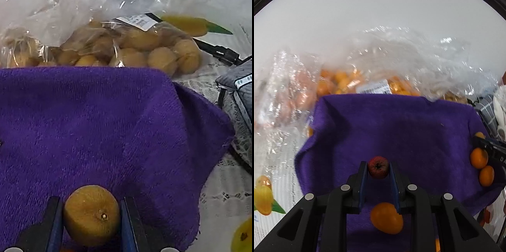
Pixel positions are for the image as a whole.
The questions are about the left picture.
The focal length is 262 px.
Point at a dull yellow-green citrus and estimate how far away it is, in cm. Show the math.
Position in the image: (91, 214)
Opposite edges: (70, 195), (112, 236)
Span in the image = sqrt((112 - 70)^2 + (236 - 195)^2) = 59 px
Physical span: about 2.6 cm
Distance from the camera = focal length * physical span / span in the image = 262 * 2.6 / 59 = 11.5 cm
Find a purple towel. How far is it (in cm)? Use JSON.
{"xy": [2, 147], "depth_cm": 16.9}
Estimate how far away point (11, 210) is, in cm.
14.5
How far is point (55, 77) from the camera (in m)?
0.158
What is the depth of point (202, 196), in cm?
14.5
